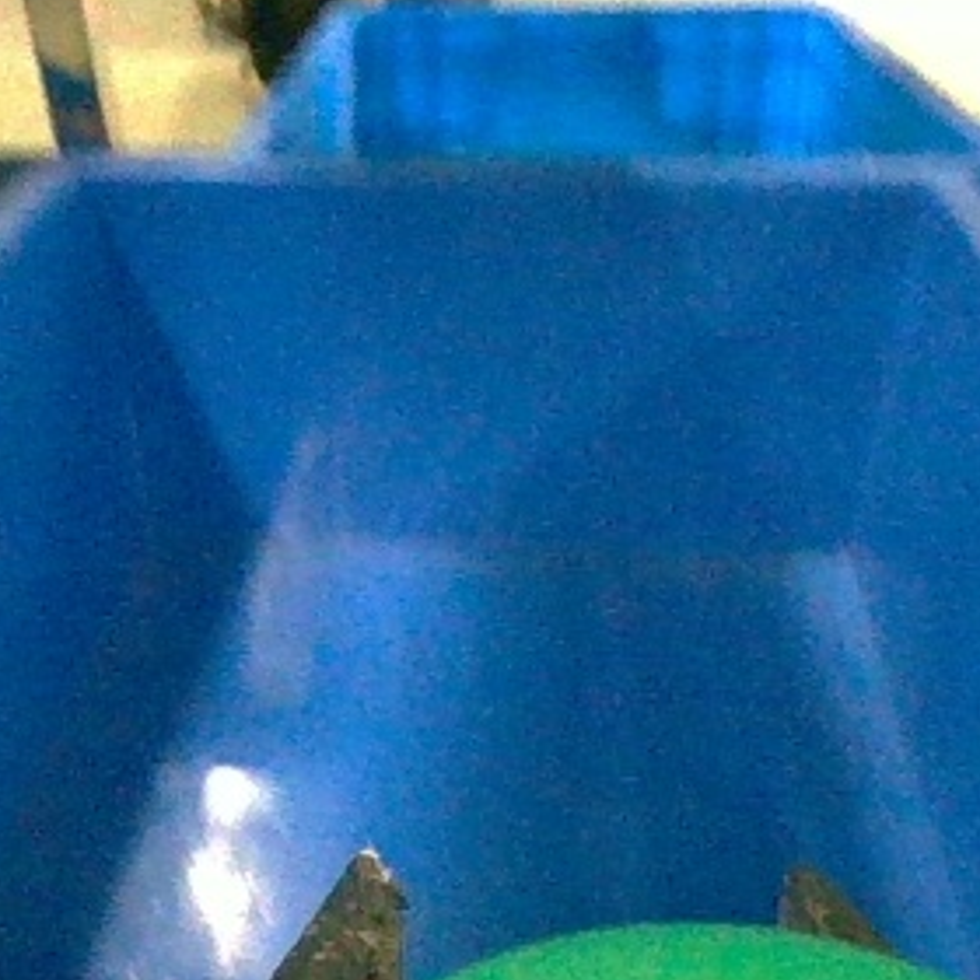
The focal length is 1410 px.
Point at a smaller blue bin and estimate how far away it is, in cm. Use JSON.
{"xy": [411, 78], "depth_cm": 94.7}
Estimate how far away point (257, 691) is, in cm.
55.4
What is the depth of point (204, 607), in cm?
59.7
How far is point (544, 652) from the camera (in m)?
0.567
